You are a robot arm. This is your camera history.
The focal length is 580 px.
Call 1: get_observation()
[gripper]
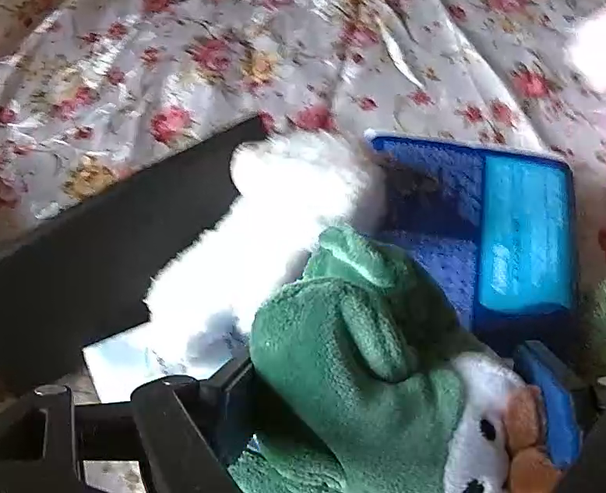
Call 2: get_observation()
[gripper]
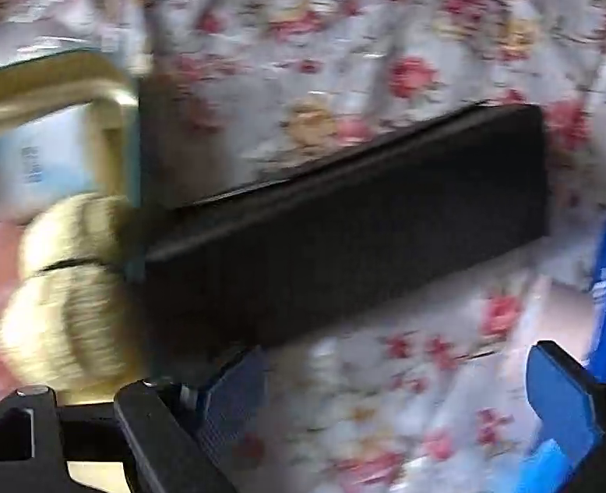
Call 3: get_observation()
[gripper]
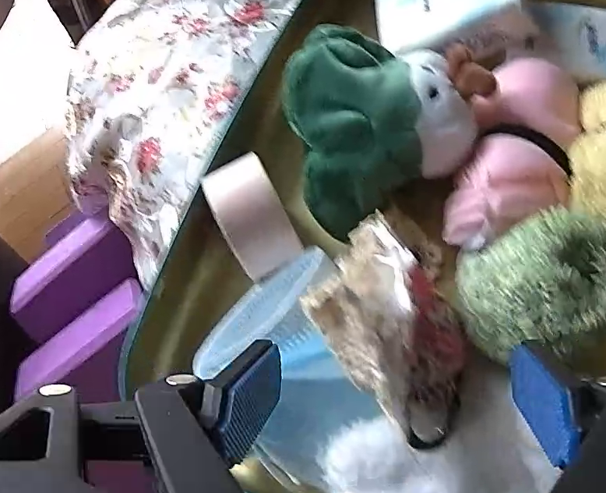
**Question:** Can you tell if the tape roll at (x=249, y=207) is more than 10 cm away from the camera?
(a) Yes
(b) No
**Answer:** a

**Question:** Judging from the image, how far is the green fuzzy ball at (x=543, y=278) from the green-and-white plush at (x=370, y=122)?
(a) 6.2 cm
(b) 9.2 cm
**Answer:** b

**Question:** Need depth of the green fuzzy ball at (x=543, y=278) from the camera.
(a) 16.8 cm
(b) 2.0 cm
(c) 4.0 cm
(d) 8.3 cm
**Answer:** a

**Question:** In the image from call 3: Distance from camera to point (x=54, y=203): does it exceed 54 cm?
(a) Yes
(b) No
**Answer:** a

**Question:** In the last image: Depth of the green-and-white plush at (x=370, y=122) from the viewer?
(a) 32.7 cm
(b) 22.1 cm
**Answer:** b

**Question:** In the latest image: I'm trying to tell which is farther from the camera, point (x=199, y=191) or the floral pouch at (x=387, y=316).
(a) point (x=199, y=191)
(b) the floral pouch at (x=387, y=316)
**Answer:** a

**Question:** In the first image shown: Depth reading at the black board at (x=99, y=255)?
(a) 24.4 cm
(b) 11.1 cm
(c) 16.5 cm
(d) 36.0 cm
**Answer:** a

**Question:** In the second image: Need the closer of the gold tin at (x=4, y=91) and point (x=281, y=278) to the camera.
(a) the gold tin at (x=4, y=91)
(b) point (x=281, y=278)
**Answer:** b

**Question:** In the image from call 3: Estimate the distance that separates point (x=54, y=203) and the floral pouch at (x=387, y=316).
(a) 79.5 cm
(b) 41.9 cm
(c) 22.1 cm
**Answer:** a

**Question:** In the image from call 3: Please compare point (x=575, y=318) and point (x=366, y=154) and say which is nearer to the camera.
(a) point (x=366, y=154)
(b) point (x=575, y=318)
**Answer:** b

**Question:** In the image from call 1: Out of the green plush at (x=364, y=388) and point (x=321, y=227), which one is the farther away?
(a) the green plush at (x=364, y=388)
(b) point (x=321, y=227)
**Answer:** b

